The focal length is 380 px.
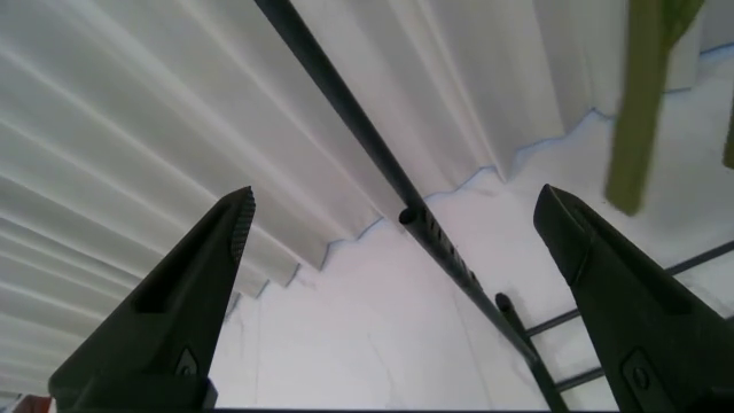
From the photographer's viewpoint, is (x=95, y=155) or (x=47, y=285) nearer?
(x=95, y=155)

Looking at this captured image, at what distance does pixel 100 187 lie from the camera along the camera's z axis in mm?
1101

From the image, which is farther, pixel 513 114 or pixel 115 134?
pixel 513 114

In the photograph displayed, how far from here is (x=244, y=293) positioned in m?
1.561

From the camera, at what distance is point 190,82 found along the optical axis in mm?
930

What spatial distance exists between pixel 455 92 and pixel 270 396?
3.820 ft

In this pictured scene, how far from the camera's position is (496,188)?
1.276 m

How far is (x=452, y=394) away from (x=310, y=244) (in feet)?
2.375

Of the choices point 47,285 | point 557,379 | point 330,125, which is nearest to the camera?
point 557,379

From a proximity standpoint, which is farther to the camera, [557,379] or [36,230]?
[36,230]

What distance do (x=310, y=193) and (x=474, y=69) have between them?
639mm

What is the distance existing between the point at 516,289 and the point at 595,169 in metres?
0.448

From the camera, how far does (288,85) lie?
968 mm

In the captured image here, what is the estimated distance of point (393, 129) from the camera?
114.5cm

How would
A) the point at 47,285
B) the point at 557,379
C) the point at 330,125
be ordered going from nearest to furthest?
the point at 557,379 < the point at 330,125 < the point at 47,285

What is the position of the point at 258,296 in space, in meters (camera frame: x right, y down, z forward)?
(-0.439, 0.376, 1.589)

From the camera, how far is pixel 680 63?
104.6 cm

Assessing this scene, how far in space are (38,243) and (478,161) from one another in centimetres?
145.7

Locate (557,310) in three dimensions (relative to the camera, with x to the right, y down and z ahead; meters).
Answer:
(0.516, 0.268, 0.972)

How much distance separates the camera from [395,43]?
3.115 ft

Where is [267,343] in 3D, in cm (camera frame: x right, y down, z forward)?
(-35.7, 51.5, 141.8)

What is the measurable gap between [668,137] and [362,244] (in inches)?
40.34

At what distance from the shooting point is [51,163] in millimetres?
1020
